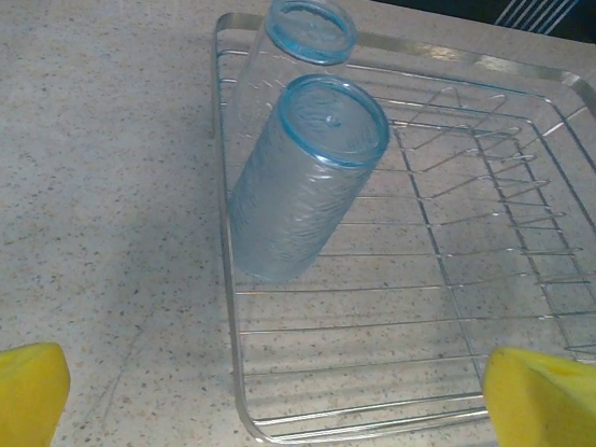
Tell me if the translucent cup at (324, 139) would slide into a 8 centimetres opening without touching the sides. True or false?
true
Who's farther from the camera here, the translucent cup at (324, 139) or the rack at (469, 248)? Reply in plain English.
Of the translucent cup at (324, 139) and the rack at (469, 248), the more remote from the camera is the rack.
